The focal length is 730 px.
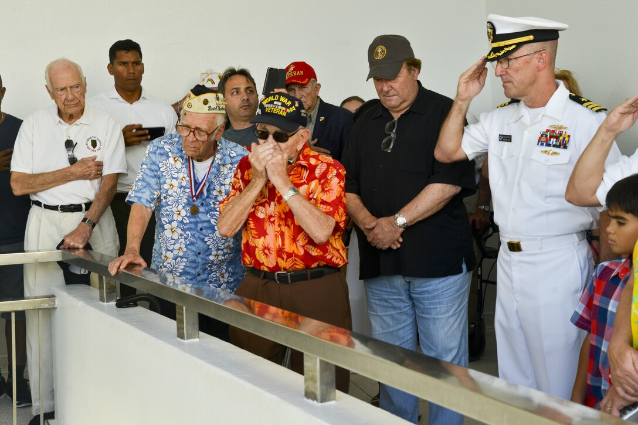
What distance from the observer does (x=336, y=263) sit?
244 centimetres

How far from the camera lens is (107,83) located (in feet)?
16.3

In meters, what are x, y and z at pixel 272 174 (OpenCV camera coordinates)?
(-0.14, -0.12, 2.25)

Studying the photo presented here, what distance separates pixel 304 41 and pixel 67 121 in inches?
86.1

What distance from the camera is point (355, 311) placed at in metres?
4.57

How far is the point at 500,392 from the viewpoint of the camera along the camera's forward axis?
1.14 meters

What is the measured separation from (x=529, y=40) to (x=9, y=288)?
10.3 ft

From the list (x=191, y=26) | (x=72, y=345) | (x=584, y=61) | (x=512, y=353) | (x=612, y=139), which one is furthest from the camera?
(x=191, y=26)

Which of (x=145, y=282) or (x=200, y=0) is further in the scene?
(x=200, y=0)

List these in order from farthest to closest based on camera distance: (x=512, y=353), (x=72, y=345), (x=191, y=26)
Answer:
(x=191, y=26), (x=72, y=345), (x=512, y=353)

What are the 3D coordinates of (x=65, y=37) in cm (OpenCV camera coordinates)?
(-170, -117, 487)

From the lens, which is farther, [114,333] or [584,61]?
[584,61]

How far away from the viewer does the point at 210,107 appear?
276cm

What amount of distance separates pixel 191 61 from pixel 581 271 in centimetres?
353

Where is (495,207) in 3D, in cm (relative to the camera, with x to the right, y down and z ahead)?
(61, -2, 251)

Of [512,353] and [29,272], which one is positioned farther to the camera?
[29,272]

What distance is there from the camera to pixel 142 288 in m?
2.34

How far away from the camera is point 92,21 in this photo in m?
4.91

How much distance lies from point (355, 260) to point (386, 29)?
6.87 feet

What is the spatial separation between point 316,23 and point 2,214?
2637mm

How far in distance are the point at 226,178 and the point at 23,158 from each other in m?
1.42

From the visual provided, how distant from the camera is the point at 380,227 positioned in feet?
9.40

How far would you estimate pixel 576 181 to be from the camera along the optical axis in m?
2.15
